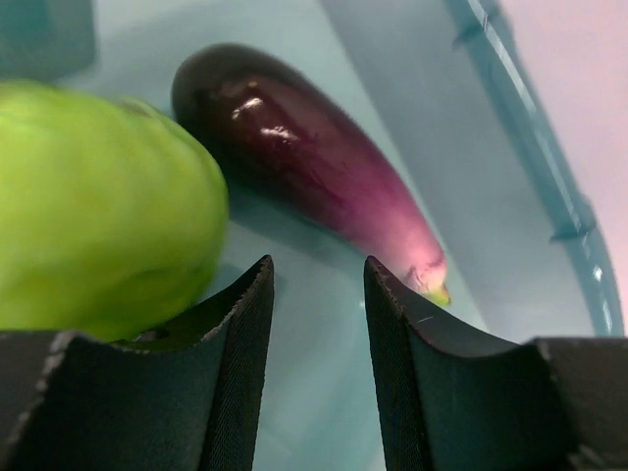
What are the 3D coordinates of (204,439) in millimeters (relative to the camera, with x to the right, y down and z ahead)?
(-20, 37, 64)

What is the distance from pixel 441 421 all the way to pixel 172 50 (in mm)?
163

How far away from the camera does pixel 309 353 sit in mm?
180

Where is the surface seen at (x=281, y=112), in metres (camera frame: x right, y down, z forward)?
(-0.014, -0.039, 0.134)

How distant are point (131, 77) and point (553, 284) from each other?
0.24 meters

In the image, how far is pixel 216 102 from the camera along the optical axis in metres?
0.13

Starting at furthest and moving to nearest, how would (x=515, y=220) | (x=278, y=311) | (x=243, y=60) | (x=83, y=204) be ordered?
(x=515, y=220) > (x=278, y=311) > (x=243, y=60) > (x=83, y=204)

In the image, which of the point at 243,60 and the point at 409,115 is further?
the point at 409,115

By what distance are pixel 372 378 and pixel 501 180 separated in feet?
0.43

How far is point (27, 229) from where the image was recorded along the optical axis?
0.06 metres

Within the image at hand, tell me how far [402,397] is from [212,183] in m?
0.07

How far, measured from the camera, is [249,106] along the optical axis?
0.428 feet

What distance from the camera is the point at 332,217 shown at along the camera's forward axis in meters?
0.15

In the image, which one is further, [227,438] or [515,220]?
[515,220]

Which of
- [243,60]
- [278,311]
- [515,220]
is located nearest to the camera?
[243,60]

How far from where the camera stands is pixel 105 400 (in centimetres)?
3.7

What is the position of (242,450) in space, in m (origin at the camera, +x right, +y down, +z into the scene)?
(-0.019, 0.056, 0.092)

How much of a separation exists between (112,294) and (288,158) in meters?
0.08

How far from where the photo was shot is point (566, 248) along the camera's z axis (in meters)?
0.20

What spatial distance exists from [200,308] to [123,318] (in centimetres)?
1.8

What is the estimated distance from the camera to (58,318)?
72 millimetres

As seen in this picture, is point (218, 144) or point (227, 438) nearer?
point (227, 438)

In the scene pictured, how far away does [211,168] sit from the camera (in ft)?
0.36
